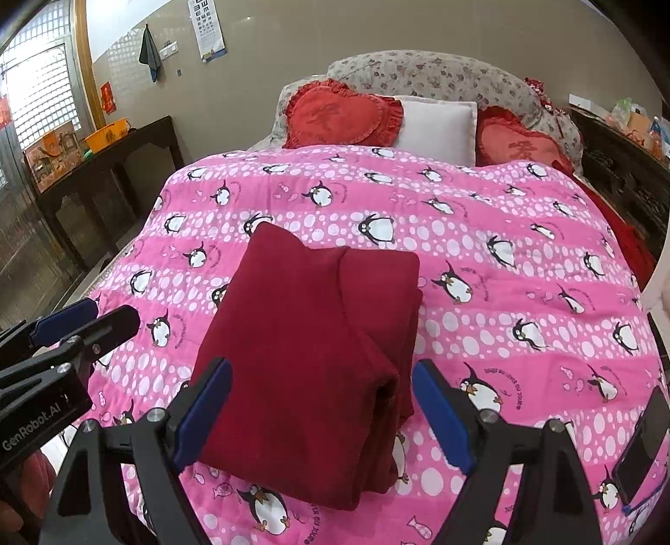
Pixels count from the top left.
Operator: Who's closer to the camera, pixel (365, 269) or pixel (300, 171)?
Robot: Pixel (365, 269).
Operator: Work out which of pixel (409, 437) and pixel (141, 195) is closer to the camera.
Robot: Pixel (409, 437).
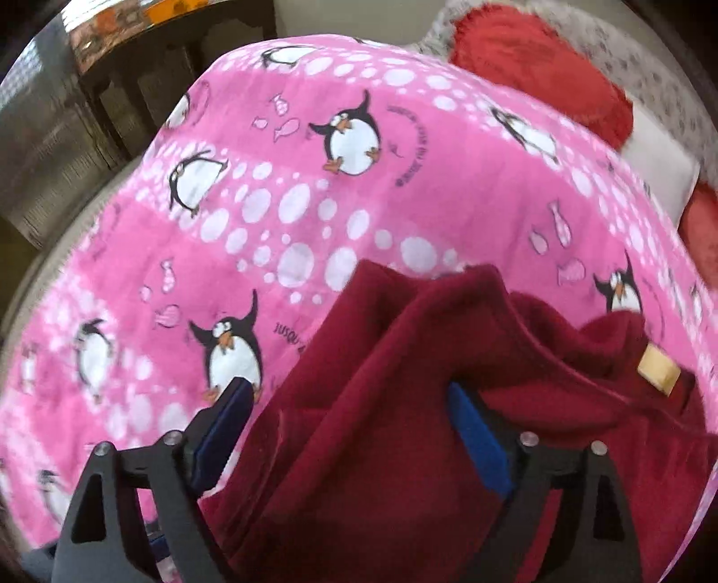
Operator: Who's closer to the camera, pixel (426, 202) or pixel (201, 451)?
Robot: Pixel (201, 451).
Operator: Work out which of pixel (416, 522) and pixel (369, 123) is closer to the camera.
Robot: Pixel (416, 522).
